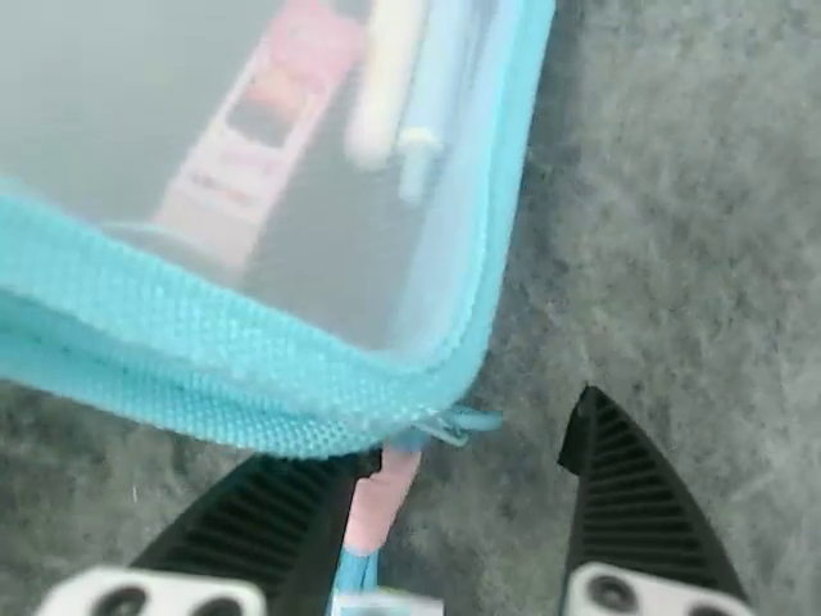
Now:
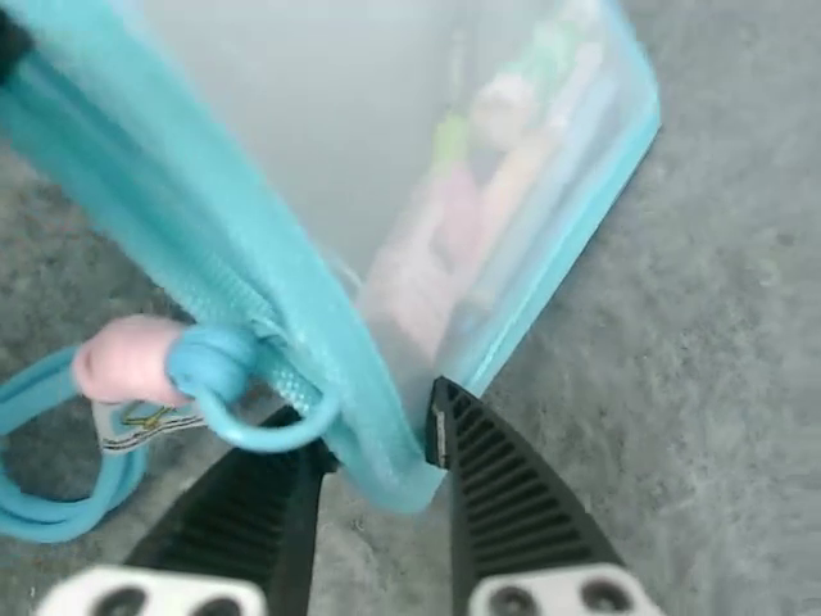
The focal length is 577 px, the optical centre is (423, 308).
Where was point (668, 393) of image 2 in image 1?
[722, 344]
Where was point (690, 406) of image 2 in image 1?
[753, 354]
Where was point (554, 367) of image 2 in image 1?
[566, 341]
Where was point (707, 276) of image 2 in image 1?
[755, 180]
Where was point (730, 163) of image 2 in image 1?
[767, 21]
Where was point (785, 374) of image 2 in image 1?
out of view
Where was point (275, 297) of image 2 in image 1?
moved
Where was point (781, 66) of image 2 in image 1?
out of view
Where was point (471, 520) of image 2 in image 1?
on the gripper
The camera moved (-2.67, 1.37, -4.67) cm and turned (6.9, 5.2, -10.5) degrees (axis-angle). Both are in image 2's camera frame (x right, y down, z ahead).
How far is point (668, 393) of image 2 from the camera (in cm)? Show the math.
Match in image 1: (722, 344)
Lens distortion: small
With the camera's turn undone = (722, 344) rotated by (-6.9, -5.2, 10.5) degrees = (646, 460)
Shift in y = 460 - 393 = 67 px
Pixels from centre = 460 - 308 = 152 px
Depth = (focal length × move down - pixels from centre × move ahead) / shift = (577 × 1.37 - 152 × (-4.67)) / 67 = (790.49 - (-709.84)) / 67 = 1500.33 / 67 = 22.4 cm
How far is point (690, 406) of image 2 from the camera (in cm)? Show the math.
Match in image 1: (753, 354)
Lens distortion: small
With the camera's turn undone = (753, 354) rotated by (-6.9, -5.2, 10.5) degrees = (674, 475)
Shift in y = 475 - 406 = 69 px
Pixels from centre = 475 - 308 = 167 px
Depth = (focal length × move down - pixels from centre × move ahead) / shift = (577 × 1.37 - 167 × (-4.67)) / 69 = (790.49 - (-779.89)) / 69 = 1570.38 / 69 = 22.8 cm
